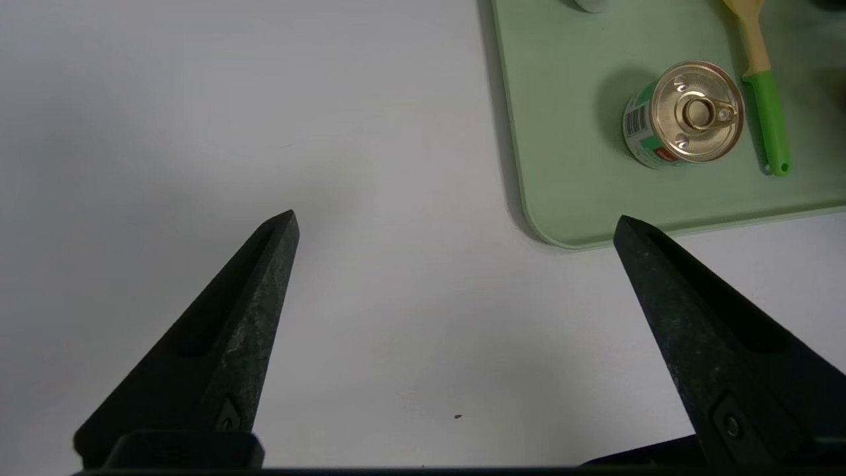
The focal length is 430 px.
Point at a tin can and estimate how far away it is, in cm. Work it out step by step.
Location: (684, 114)
Endpoints: (678, 63), (687, 161)
Apparent size = sqrt((687 - 678)^2 + (161 - 63)^2) = 98 px
Real size ≈ 6.3 cm
Depth = focal length * real size / apparent size = 430 * 6.3 / 98 = 27.6 cm
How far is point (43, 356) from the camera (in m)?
0.240
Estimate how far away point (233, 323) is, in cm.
8.0
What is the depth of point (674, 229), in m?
0.301
